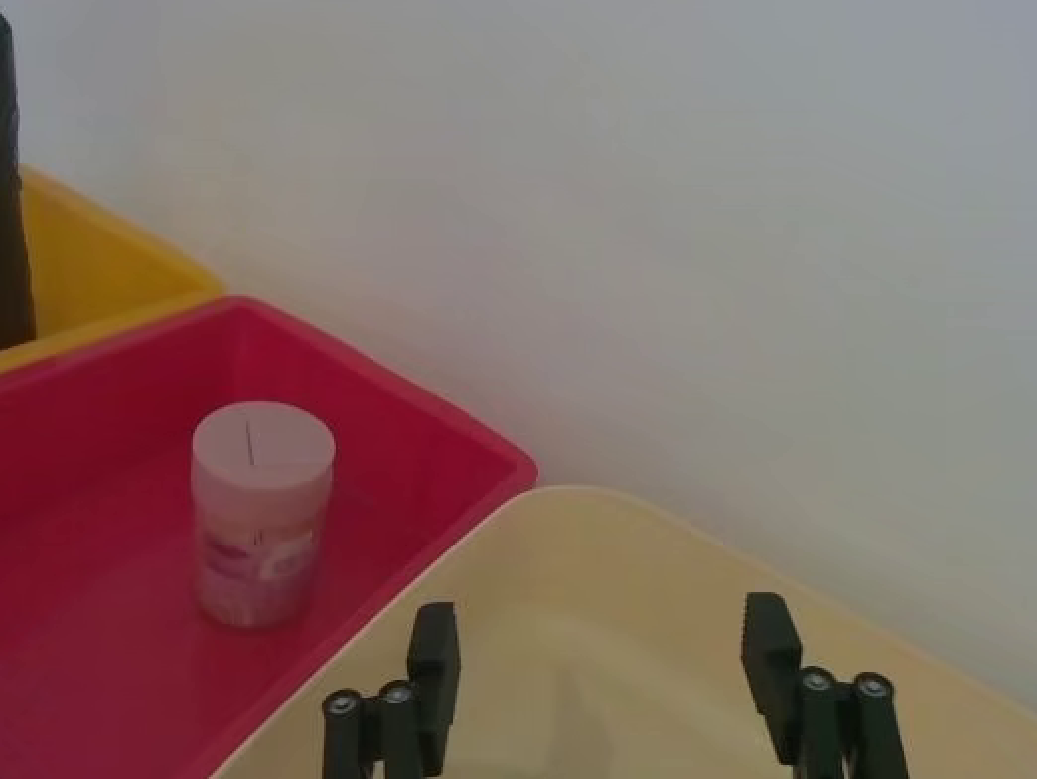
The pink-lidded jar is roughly 4.2 cm across.
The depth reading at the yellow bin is 39.4 cm.
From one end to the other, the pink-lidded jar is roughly 8.7 cm.
